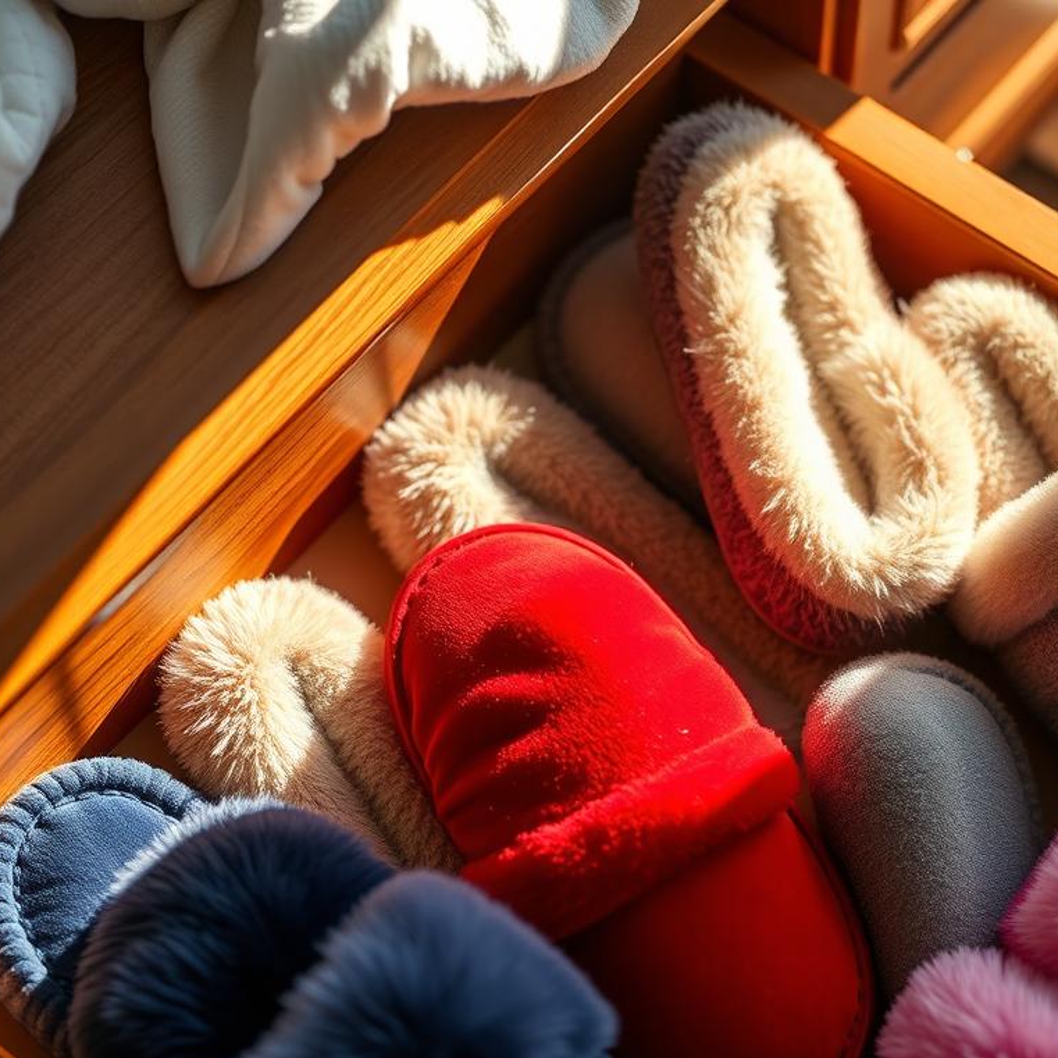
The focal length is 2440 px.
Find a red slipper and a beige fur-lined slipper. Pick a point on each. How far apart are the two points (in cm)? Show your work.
Red slipper: pixel (634, 820), depth ≈ 82.7 cm
Beige fur-lined slipper: pixel (802, 387), depth ≈ 92.8 cm
Gap in the image plane ≈ 17.3 cm
Depth gap = 92.8 − 82.7 = 10.1 cm
Straight-line distance = √(gap in the image plane² + depth gap²) = √(17.3² + 10.1²) = 20.0 cm
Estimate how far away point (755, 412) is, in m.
0.912
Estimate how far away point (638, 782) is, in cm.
83.7
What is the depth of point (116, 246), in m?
0.847
